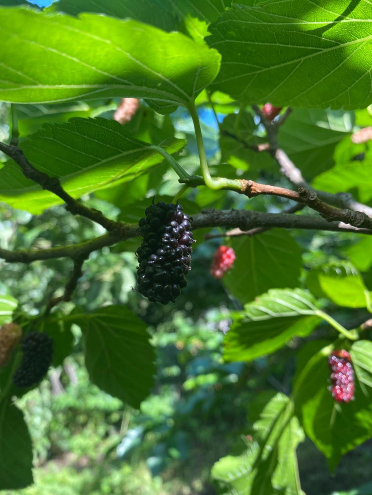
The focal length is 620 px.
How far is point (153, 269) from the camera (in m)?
0.173
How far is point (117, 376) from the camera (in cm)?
26.2
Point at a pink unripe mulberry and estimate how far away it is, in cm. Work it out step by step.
Location: (341, 376)
Opposite edges: (338, 350), (344, 402)
Span in pixels = √((344 − 338)² + (402 − 350)²) = 52 px
Physical span ≈ 2.0 cm
Depth = focal length × physical span ÷ span in pixels = 620 × 2.0 ÷ 52 = 23.8 cm
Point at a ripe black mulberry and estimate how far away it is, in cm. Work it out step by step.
Location: (163, 252)
Opposite edges: (159, 302), (169, 203)
Span in pixels = √((169 − 159)² + (302 − 203)²) = 100 px
Physical span ≈ 2.8 cm
Depth = focal length × physical span ÷ span in pixels = 620 × 2.8 ÷ 100 = 17.4 cm
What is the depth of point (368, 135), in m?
0.287
